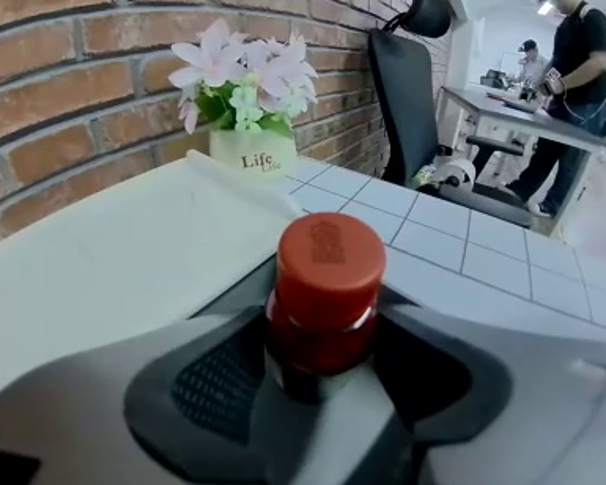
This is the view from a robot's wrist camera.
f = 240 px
Input: Where along the depth axis is the small bottle seen at (x=325, y=285), counting from the camera? In inches, please. Roughly is fine. Return JSON.
Output: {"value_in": 3}
Input: what is the distance from camera to the surface at (x=383, y=16) minus the distance to the surface at (x=210, y=274)
In inches, please. Roughly is fine. Return JSON.
Output: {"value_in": 17}
Input: Estimate how far from the lens the surface at (x=477, y=8) is. In inches, please. Roughly is fine. Return JSON.
Output: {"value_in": 45}
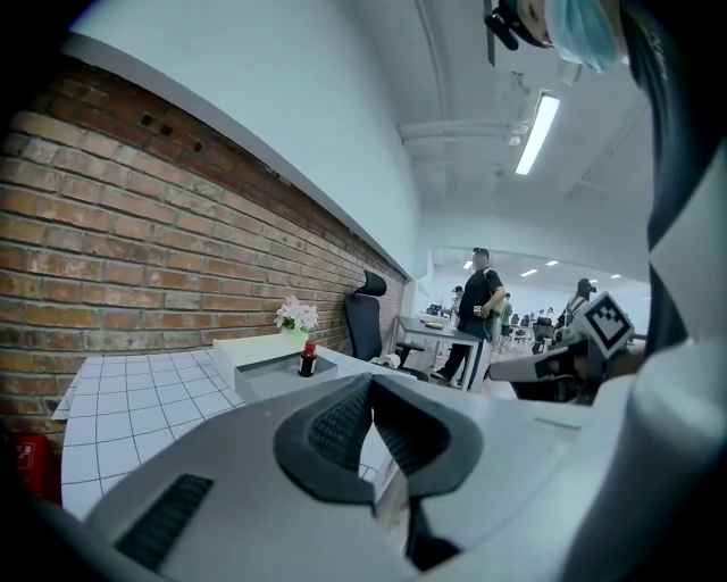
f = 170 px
Input: Where along the depth axis is the bottle seen at (x=307, y=360), counting from the camera? In inches, please. Roughly is fine. Return JSON.
Output: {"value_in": 18}
Input: what is the distance from camera to the surface at (x=467, y=181) minus the distance to the surface at (x=420, y=408)
In inches, please. Roughly is fine. Return JSON.
Output: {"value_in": 88}
Input: Estimate how far from the lens the surface at (x=511, y=351) is. In inches, please. Roughly is fine. Return JSON.
Output: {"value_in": 141}
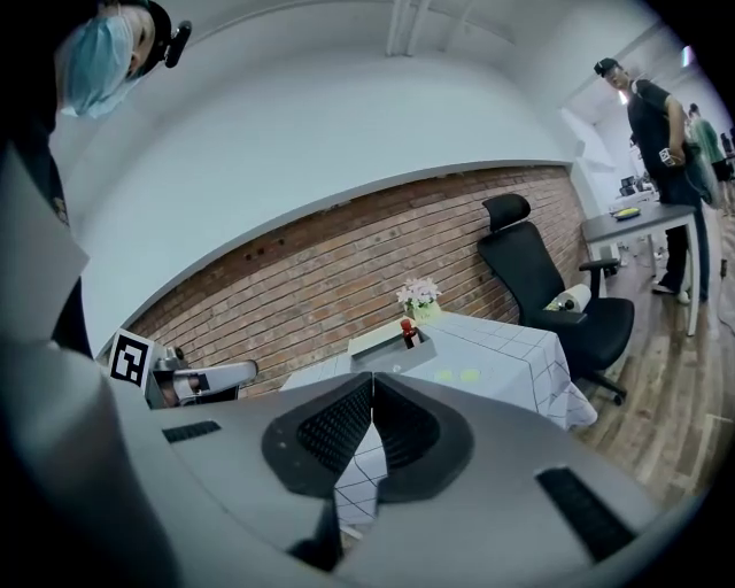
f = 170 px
Input: Where along the depth axis is the surface at (x=232, y=361), counting from the camera? In inches, please. Roughly is fine. Return JSON.
Output: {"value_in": 30}
Input: what is the distance from camera to the surface at (x=385, y=193) minus the distance to the surface at (x=389, y=394)
In inches, please. Roughly is fine. Return JSON.
Output: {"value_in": 30}
Input: Estimate how far from the lens the surface at (x=277, y=339) is. In inches, please. Roughly is fine. Return JSON.
Output: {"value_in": 31}
